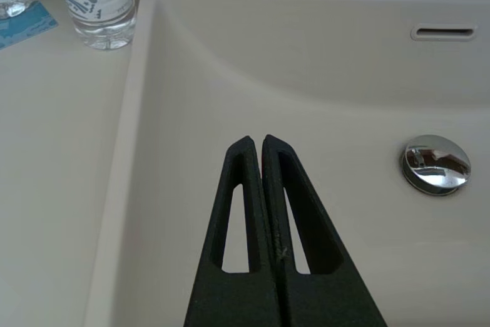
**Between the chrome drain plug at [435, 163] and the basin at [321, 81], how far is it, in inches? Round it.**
6 inches

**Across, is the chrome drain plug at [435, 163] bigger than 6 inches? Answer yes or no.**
No

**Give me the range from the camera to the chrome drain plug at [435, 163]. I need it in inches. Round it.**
Maybe 16 inches.

